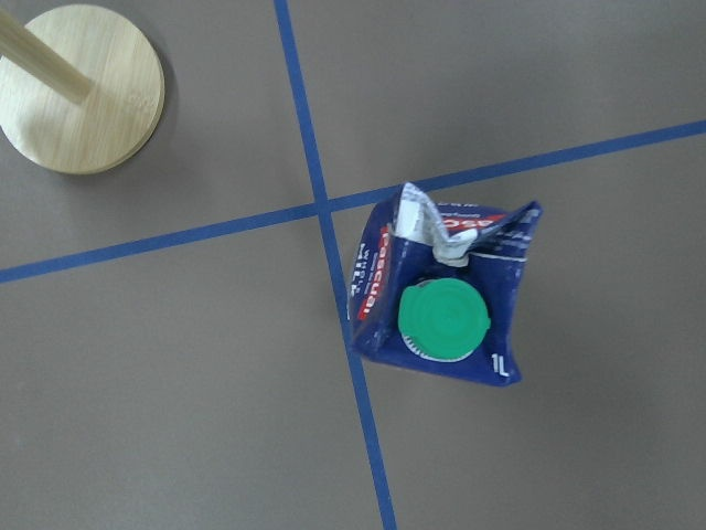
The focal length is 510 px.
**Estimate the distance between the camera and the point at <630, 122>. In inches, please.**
Approximately 16 in.

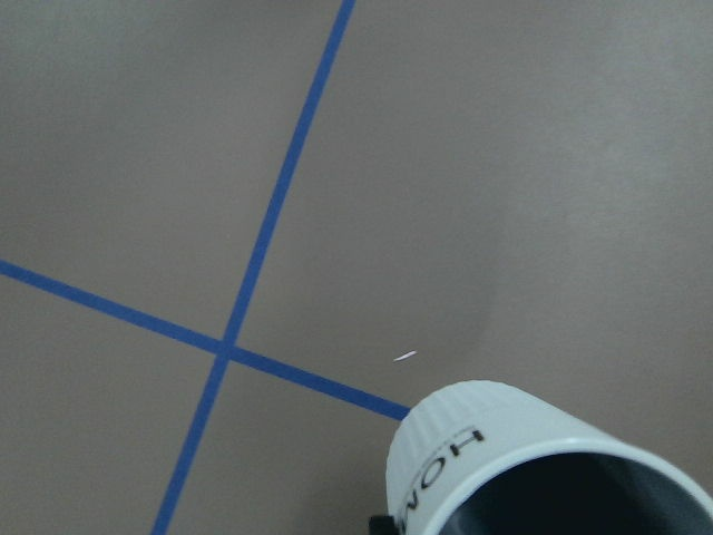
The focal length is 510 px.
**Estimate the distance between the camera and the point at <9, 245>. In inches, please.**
Approximately 15 in.

